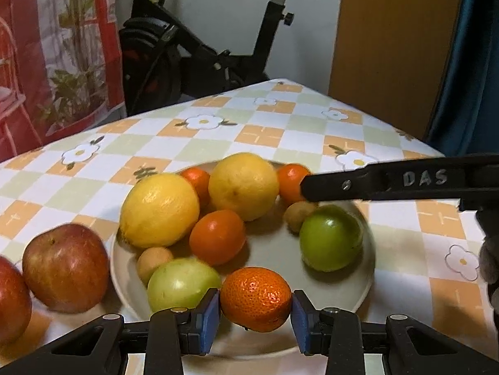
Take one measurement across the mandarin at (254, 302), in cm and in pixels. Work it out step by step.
True size ≈ 3.1 cm
Opposite edges: (249, 330), (262, 268)
Apparent size = √((262 − 249)² + (330 − 268)²) = 63 px
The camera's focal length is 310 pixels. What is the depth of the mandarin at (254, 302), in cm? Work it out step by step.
Depth = focal length × true size ÷ apparent size = 310 × 3.1 ÷ 63 = 15.3 cm
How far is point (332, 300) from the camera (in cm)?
21.0
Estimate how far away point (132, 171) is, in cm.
32.9
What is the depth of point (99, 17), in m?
0.874
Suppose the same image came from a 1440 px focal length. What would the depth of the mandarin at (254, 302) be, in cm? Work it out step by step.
Depth = focal length × true size ÷ apparent size = 1440 × 3.1 ÷ 63 = 70.9 cm
